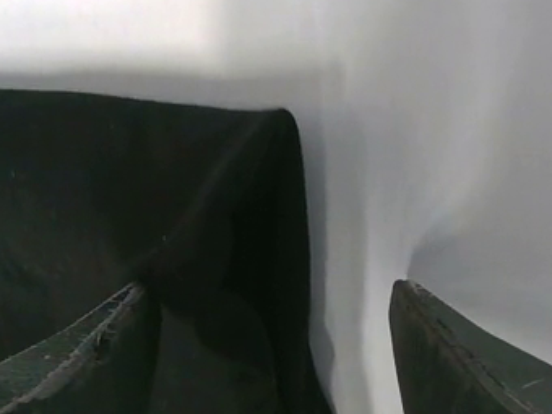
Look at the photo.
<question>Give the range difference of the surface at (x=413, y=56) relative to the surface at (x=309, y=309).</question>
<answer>Looks like -3.8 cm.</answer>
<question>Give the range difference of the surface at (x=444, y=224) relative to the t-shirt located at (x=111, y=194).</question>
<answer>Looks like -3.8 cm.</answer>
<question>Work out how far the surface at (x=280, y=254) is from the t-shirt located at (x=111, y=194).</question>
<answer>Somewhere around 5.4 cm.</answer>
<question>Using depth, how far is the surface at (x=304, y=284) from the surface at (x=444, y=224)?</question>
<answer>It's about 4.1 cm.</answer>
